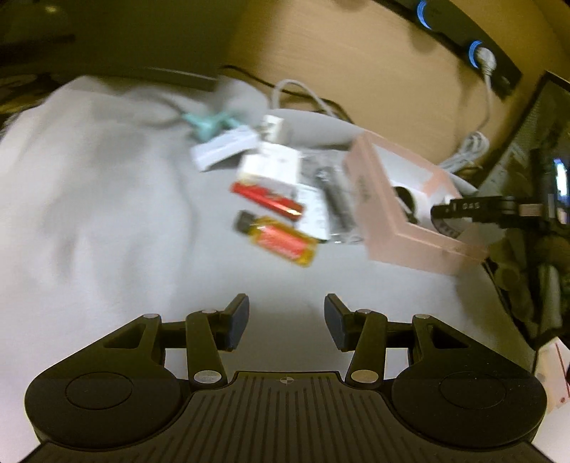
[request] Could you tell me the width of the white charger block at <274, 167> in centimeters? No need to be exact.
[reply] 7
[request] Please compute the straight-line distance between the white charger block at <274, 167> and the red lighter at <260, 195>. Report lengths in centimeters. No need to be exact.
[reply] 4
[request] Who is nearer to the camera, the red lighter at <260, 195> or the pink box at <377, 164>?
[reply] red lighter
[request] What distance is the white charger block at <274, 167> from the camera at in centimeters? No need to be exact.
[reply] 30
